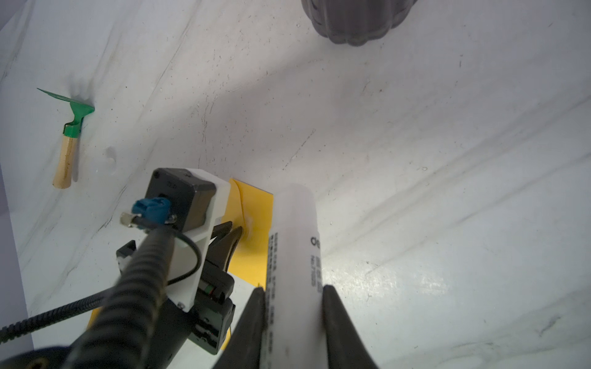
Not the pixel distance, the real one: how far is the spot at (58, 144) from the spot at (53, 273)? 26.1 centimetres
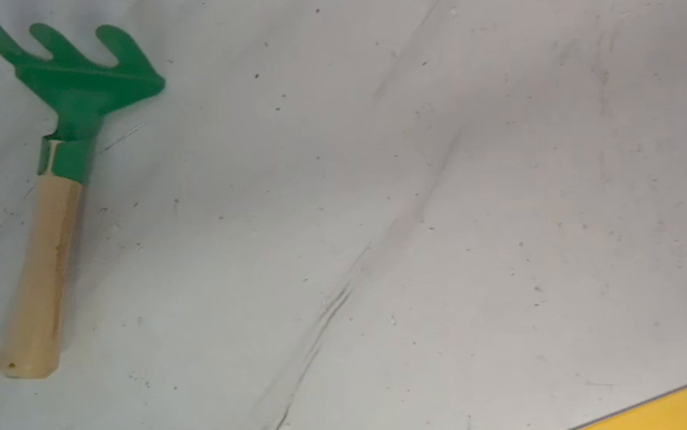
Not the pixel distance, the real one: how far is the spot at (151, 87) from the spot at (241, 421)? 16.9 centimetres
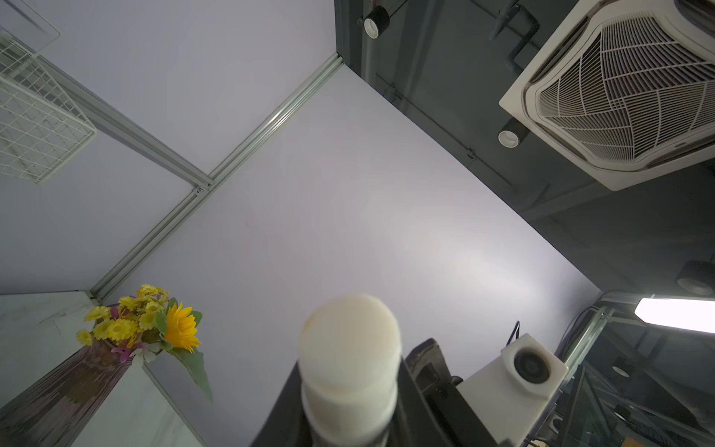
Not the pixel distance, the real one: how far is the spot at (155, 94) from the spot at (404, 205)? 62.3 centimetres
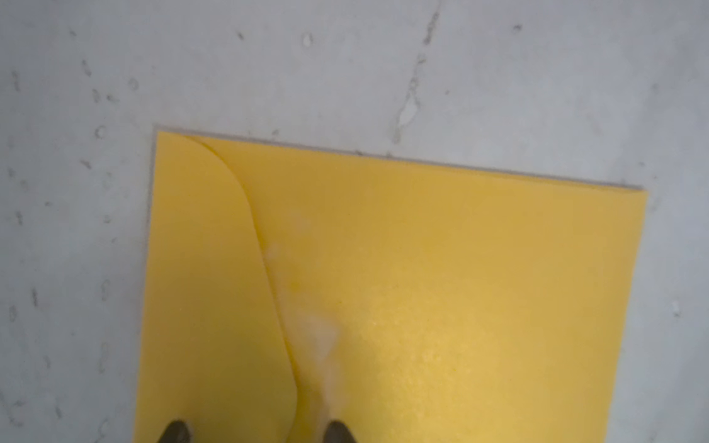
Not the pixel distance, the real one: how far is the spot at (285, 180) from the spot at (69, 335)? 5.9 centimetres
